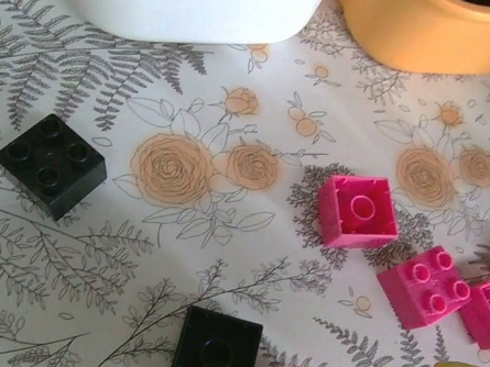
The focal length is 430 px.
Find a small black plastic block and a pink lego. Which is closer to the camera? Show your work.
Small black plastic block: pixel (50, 158), depth ≈ 17.8 cm
Pink lego: pixel (358, 219), depth ≈ 20.6 cm
Depths: 17.8 < 20.6
Closer to the camera: small black plastic block
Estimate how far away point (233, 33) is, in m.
0.23
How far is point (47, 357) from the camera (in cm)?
17.2
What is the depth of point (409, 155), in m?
0.26
